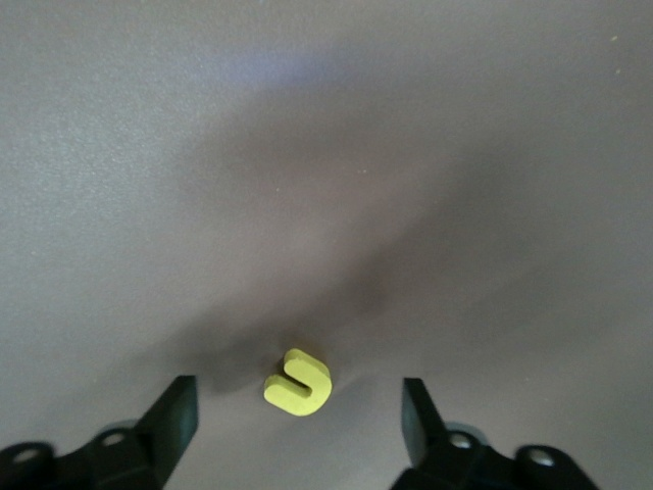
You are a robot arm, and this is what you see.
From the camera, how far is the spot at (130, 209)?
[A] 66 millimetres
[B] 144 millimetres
[B]
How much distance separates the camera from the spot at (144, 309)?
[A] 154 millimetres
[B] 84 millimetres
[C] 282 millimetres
[A]
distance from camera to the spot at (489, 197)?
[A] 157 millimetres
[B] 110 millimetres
[A]
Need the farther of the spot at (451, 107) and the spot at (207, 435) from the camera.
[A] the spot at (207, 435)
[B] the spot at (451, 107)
[A]
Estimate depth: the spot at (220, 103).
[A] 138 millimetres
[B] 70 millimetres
[A]
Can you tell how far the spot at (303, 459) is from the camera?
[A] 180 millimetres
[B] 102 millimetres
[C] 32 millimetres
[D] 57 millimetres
[A]
